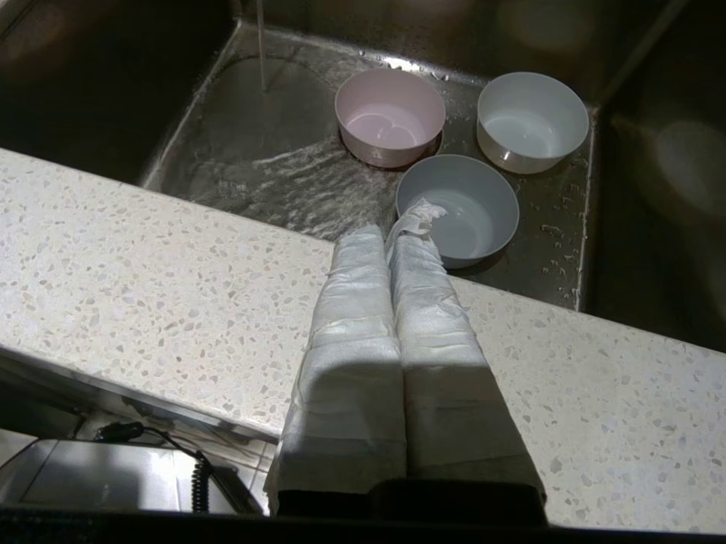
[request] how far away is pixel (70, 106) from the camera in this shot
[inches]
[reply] 15.7
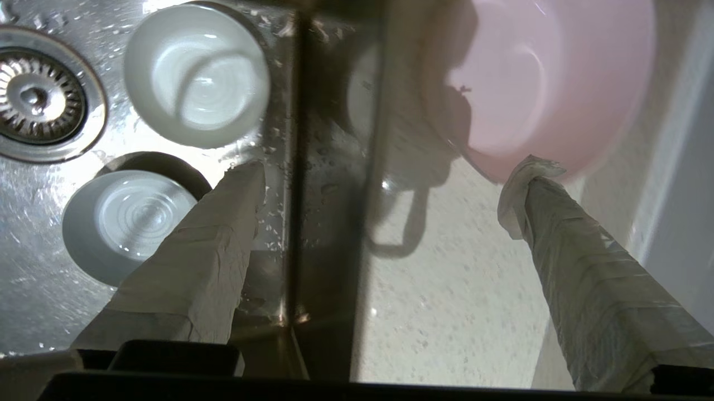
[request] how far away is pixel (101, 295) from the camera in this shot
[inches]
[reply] 15.4
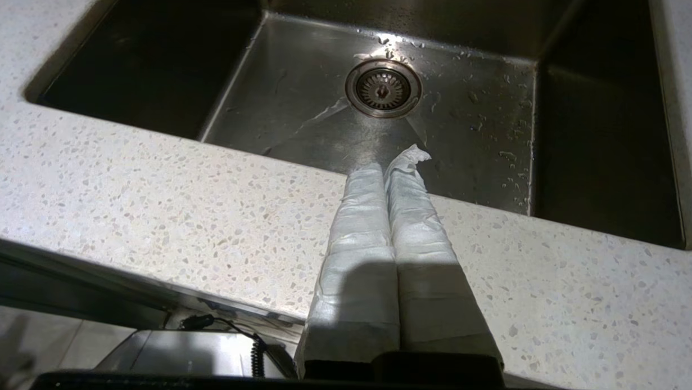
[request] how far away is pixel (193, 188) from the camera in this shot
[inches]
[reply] 9.5
